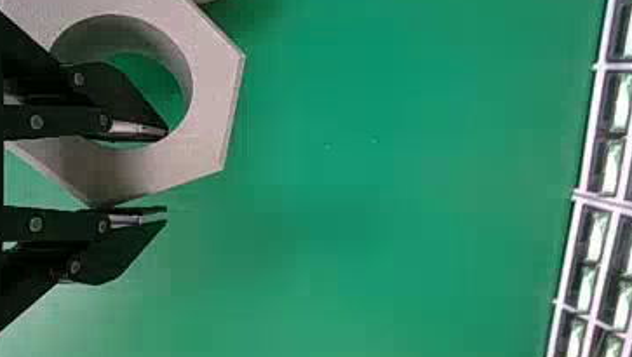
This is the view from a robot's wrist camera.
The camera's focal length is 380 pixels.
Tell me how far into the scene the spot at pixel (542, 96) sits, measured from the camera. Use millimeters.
413
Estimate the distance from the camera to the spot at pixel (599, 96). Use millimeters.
450
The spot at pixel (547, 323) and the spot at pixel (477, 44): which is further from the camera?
spot at pixel (547, 323)
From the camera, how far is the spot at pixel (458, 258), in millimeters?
409
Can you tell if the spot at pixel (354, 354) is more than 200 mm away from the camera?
yes
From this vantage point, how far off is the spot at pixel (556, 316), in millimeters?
544
